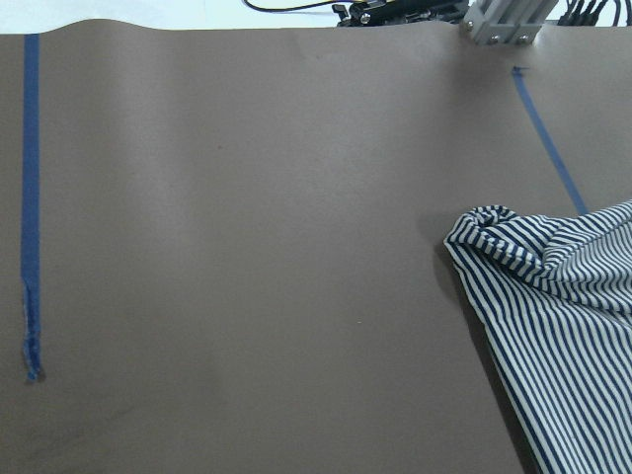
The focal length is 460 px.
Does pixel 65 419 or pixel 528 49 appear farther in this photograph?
pixel 528 49

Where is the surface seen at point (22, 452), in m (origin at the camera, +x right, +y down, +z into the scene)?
(-0.149, 0.108, 0.231)

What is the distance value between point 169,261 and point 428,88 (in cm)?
26.1

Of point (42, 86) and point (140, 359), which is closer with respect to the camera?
point (140, 359)

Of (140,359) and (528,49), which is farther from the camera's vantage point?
(528,49)

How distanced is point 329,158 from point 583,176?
0.731ft

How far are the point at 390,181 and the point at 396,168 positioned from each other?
0.014m

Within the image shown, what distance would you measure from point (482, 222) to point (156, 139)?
0.788ft

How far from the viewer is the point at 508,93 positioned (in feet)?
1.358

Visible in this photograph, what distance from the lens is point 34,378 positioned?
246 mm

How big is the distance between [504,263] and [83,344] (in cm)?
27.0

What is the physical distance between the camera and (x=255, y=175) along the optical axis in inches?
12.85

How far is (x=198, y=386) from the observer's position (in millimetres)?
260

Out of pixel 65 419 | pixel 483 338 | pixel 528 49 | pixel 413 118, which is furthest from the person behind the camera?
pixel 528 49

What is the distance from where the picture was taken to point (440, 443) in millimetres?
273

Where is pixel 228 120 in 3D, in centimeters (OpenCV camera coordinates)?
(-6.5, -8.8, 34.2)

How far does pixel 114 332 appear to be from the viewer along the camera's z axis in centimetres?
26.4

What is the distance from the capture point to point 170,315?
274mm

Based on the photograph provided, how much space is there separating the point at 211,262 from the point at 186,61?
0.558 feet

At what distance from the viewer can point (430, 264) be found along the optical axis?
0.326 m

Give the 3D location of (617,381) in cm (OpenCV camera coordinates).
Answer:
(20.5, 9.7, 31.1)

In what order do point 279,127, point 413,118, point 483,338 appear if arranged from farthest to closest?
1. point 413,118
2. point 279,127
3. point 483,338

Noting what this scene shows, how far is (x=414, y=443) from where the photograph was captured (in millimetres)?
270
